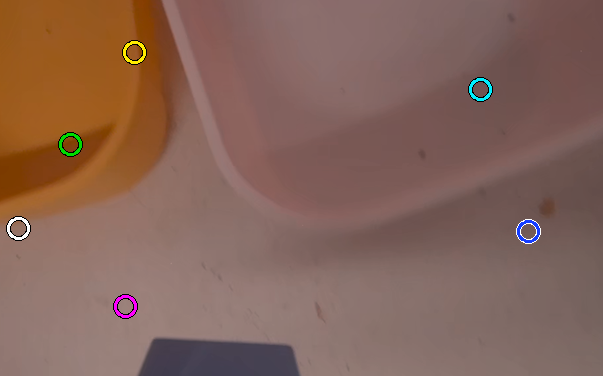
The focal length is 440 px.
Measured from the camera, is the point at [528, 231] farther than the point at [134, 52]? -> Yes
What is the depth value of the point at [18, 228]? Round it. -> Roughly 24cm
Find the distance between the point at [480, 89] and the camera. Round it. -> Roughly 23cm
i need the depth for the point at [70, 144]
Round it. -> Roughly 25cm
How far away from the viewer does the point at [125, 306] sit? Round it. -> Roughly 23cm
